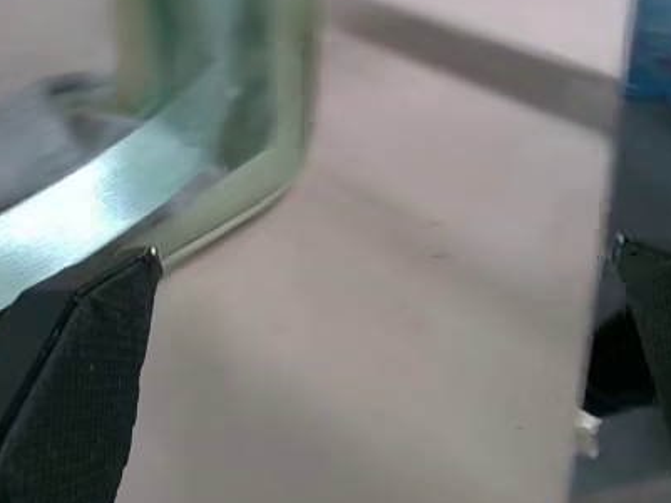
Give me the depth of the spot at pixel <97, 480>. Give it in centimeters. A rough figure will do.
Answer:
The spot at pixel <97, 480> sits about 8 cm away.
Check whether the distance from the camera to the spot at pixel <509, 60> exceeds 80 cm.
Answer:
Nope
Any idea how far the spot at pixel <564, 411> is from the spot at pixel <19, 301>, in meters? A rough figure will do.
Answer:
Approximately 0.20 m.
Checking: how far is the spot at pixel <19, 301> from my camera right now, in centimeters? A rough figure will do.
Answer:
8 cm from the camera.
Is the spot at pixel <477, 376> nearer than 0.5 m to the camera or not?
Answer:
Yep
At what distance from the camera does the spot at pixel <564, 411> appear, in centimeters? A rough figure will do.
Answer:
Close to 23 cm.
